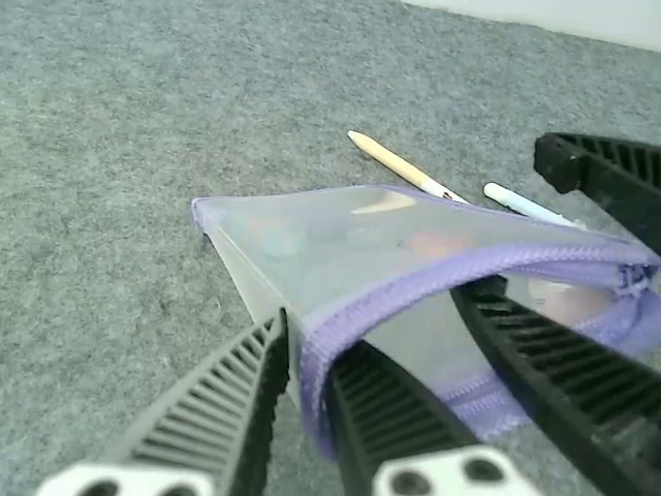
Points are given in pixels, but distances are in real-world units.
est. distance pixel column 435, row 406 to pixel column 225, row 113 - 0.30 meters
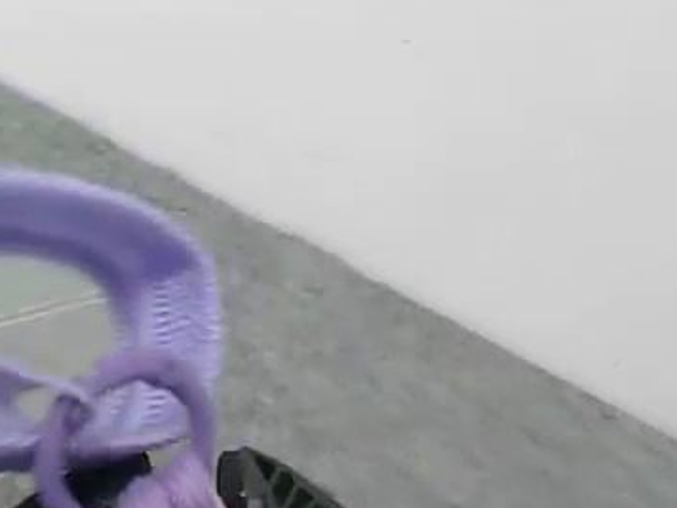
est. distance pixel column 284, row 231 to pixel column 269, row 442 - 0.17 meters
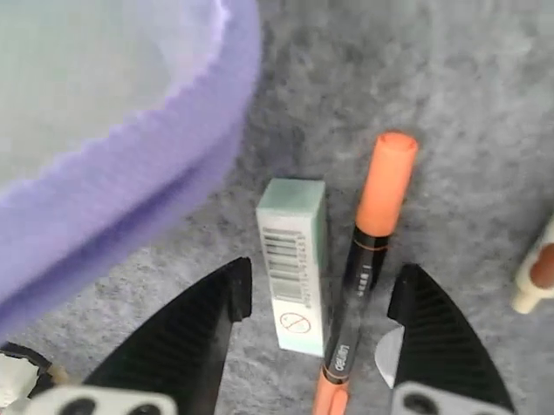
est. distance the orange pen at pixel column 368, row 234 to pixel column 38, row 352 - 0.21 meters
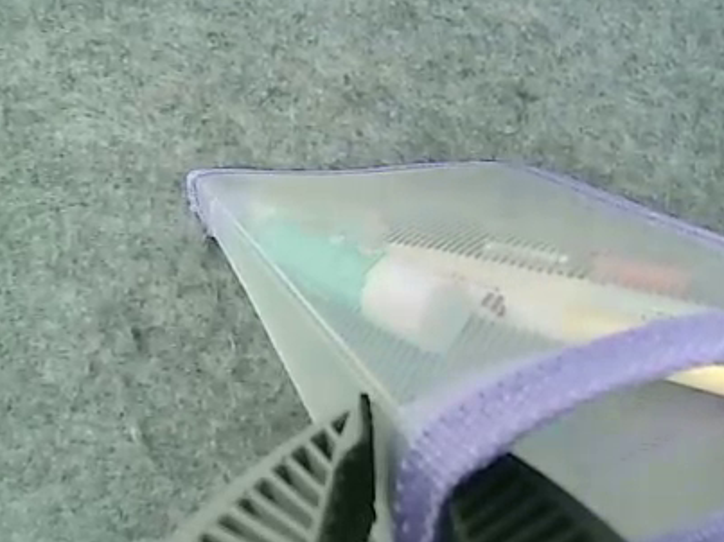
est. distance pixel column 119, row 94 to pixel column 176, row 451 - 0.13 meters
